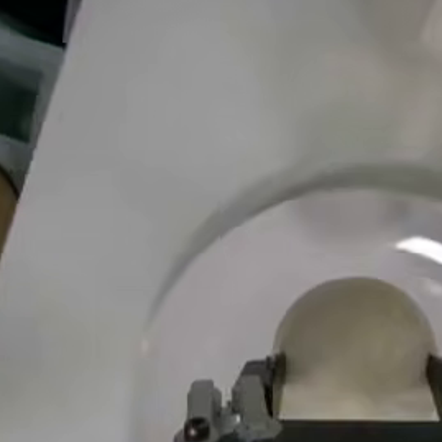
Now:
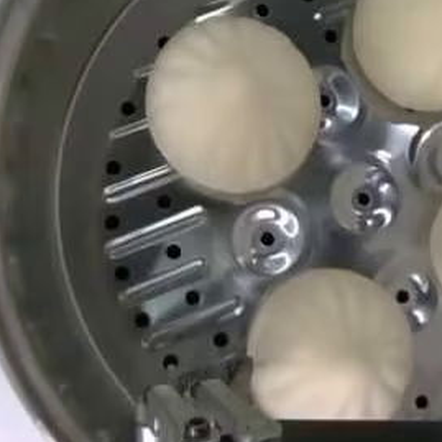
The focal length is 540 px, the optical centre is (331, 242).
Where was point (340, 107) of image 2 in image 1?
out of view
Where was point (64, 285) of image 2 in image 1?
out of view
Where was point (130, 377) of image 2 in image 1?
out of view
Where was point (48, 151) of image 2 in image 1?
out of view
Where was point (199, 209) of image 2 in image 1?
out of view
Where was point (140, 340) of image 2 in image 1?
out of view
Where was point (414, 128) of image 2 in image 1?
out of view
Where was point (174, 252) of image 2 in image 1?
out of view
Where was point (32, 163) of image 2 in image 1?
out of view
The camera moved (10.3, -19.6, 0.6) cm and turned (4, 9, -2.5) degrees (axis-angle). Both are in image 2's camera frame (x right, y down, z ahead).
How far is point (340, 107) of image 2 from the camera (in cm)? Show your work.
Same point in image 1: out of view, so can't triangulate
Estimated depth ~ 26.2 cm
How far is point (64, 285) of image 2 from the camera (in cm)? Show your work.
Same point in image 1: out of view, so can't triangulate
Estimated depth ~ 22.6 cm
